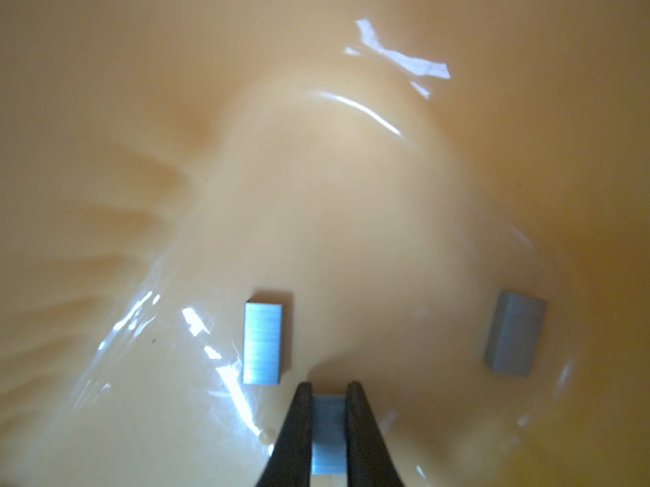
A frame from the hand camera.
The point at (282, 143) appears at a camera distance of 9.0 cm.
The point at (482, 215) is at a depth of 9.1 cm.
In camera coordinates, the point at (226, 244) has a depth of 9.5 cm.
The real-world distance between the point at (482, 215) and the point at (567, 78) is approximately 4.4 cm.
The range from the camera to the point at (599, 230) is 8.9 cm.
